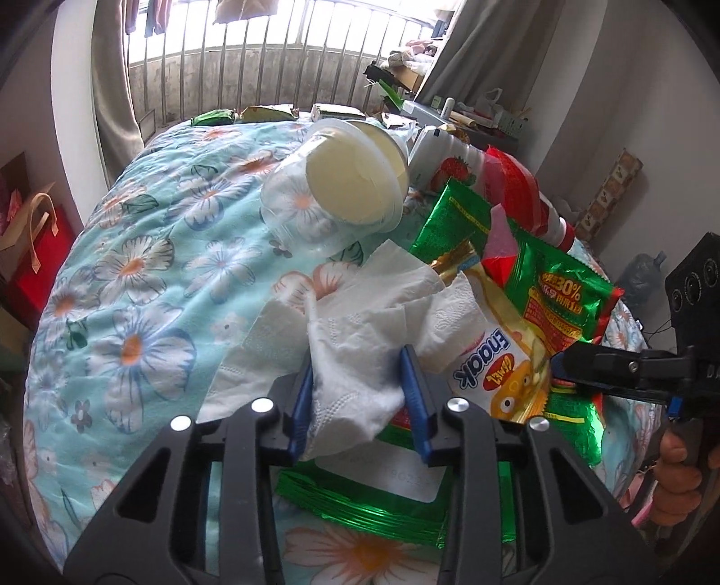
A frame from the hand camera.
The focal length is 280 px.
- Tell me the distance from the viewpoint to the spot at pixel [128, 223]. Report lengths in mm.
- Maybe 148 millimetres.
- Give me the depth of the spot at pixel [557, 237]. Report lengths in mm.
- Depth: 230 millimetres.
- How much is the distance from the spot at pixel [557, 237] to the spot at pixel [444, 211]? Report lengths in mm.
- It comes to 157 millimetres.
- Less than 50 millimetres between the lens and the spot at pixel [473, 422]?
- No.
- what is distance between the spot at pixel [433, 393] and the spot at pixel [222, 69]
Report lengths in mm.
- About 2257 millimetres, straight-line.
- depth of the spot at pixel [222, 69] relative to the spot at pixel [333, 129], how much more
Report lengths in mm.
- My estimate is 1176 millimetres.
